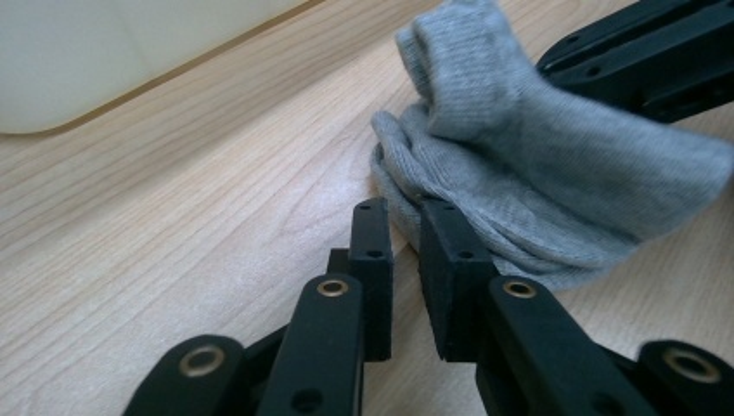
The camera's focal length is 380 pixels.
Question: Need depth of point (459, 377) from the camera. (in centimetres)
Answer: Around 9.9cm.

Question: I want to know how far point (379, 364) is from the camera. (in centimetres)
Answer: Around 10.0cm.

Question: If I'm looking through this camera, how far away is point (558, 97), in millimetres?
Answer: Around 80mm.

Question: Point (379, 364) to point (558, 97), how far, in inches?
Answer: Around 3.1in.

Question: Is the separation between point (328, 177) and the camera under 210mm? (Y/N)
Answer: Y.

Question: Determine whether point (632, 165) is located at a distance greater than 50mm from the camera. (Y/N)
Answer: Y.

